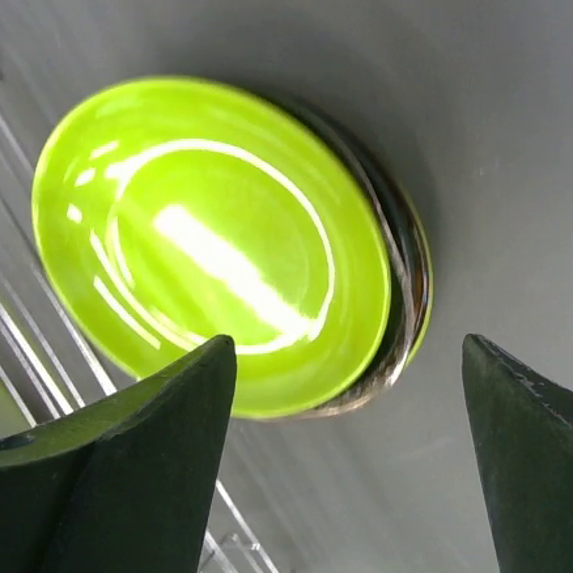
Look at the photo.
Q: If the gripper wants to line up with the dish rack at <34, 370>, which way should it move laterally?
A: Left
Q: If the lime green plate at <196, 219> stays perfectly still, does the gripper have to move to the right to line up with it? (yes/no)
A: No
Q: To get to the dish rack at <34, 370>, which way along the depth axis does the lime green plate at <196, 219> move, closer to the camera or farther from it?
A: Farther
